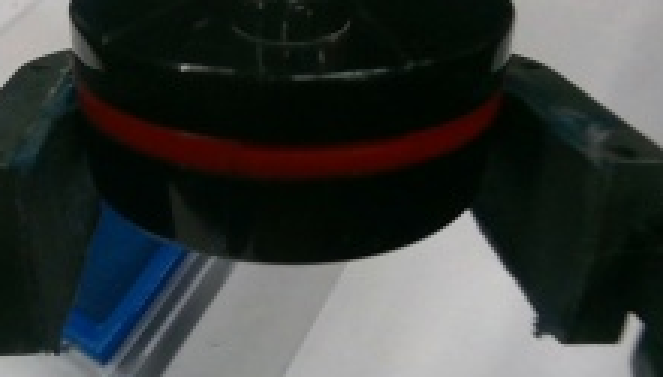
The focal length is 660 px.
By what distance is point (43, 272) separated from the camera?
76mm

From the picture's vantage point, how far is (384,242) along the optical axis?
0.274 ft

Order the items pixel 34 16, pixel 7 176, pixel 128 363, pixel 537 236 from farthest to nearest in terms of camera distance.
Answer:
pixel 34 16, pixel 128 363, pixel 537 236, pixel 7 176

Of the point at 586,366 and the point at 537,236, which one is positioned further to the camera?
the point at 586,366

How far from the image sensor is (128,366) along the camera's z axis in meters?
0.180

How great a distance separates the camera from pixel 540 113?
0.089 meters

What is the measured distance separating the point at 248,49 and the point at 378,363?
12.7 cm

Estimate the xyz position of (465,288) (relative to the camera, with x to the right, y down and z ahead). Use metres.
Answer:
(0.037, 0.028, 0.196)

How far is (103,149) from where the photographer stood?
0.273ft

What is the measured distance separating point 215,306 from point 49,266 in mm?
121

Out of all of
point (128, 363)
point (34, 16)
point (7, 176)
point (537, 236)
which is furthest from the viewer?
point (34, 16)

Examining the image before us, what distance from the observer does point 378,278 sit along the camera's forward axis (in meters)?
0.199

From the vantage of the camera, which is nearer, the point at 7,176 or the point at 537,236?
the point at 7,176

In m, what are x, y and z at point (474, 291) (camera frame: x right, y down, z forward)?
(0.040, 0.029, 0.195)

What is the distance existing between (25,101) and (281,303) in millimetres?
123

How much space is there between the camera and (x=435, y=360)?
0.602ft

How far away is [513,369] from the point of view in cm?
18.2

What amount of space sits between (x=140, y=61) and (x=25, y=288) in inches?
1.17

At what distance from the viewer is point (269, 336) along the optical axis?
7.44 inches

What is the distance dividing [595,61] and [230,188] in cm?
20.7

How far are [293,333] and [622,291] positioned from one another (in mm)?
117

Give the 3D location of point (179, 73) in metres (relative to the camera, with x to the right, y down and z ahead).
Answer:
(-0.017, -0.013, 0.072)

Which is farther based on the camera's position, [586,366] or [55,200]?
[586,366]
